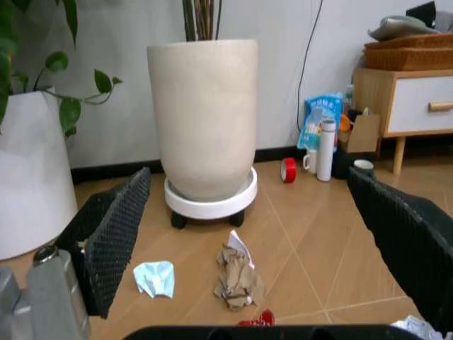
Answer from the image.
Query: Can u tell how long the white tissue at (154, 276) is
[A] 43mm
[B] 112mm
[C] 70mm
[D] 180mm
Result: [B]
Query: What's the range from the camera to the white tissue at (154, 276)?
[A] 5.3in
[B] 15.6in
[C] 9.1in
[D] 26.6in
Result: [D]
